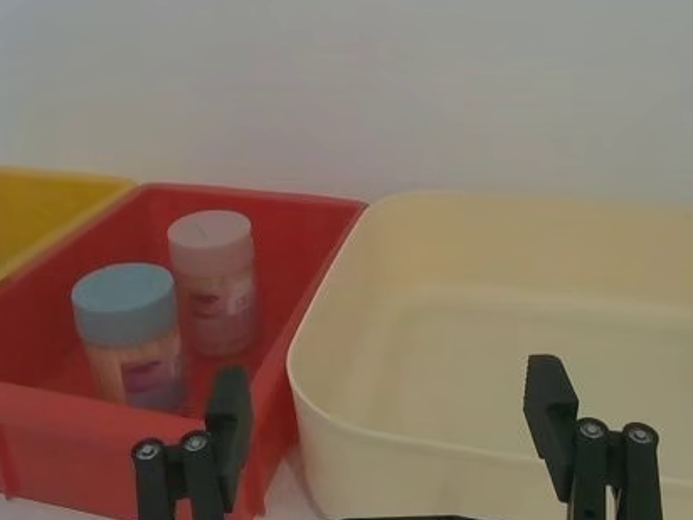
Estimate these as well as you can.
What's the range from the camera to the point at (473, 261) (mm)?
462mm

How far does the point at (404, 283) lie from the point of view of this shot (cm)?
47.3cm

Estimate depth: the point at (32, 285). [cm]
38.5cm

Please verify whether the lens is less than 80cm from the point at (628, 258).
yes

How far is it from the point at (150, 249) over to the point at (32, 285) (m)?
0.115m

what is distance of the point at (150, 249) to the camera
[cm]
49.2cm

